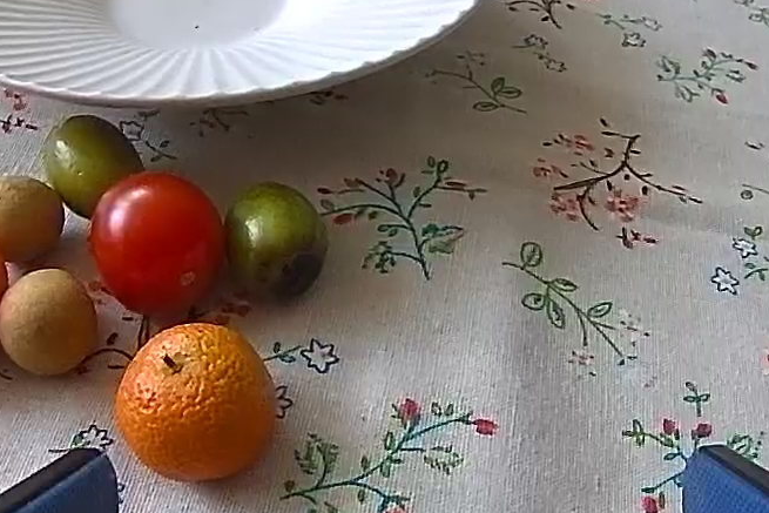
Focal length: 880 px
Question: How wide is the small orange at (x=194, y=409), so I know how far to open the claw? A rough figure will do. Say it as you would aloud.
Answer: four centimetres

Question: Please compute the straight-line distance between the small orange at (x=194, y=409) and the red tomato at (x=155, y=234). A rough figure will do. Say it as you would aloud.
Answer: five centimetres

